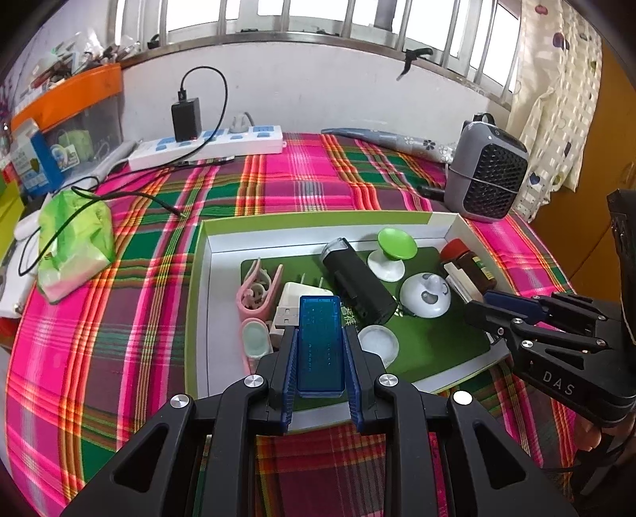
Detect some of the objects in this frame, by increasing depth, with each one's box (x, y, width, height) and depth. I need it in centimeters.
- white green box: [185, 211, 329, 219]; 13.4 cm
- white round cap: [358, 325, 41, 43]; 13.7 cm
- white power adapter: [270, 282, 63, 68]; 14.2 cm
- pink plastic clip: [236, 258, 47, 64]; 15.0 cm
- white panda figurine: [399, 273, 52, 45]; 16.3 cm
- brown glass bottle: [440, 239, 57, 55]; 19.0 cm
- gray portable heater: [418, 121, 110, 101]; 22.1 cm
- white power strip: [128, 126, 157, 45]; 31.2 cm

